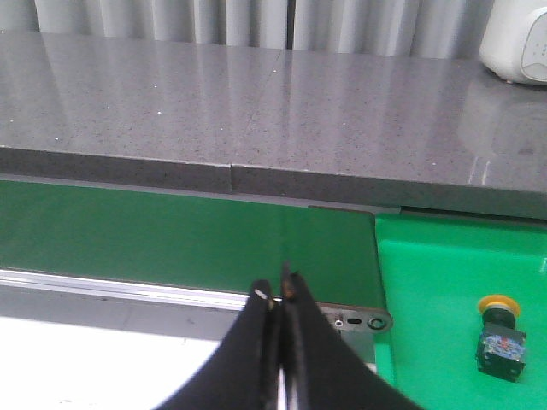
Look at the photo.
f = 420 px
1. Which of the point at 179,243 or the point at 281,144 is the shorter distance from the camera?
The point at 179,243
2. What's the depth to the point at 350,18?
1014 mm
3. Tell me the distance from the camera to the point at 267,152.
568 mm
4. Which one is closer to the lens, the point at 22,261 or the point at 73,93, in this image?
The point at 22,261
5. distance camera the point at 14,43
1012 mm
